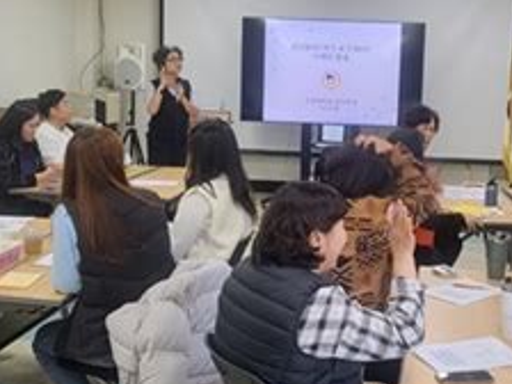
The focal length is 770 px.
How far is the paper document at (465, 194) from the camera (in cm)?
505.9
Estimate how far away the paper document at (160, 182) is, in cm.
481.6
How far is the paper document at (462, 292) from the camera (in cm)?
274.3
